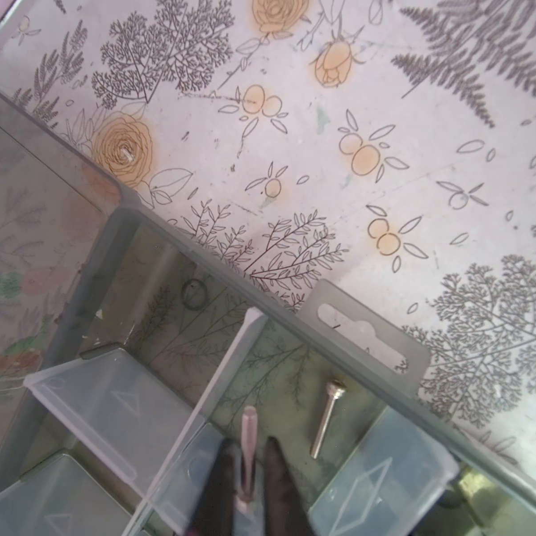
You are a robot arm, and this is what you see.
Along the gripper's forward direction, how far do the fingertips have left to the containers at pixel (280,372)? 0.048 meters.
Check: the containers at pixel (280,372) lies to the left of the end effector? Nope.
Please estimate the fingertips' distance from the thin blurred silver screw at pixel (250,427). 0.006 meters.
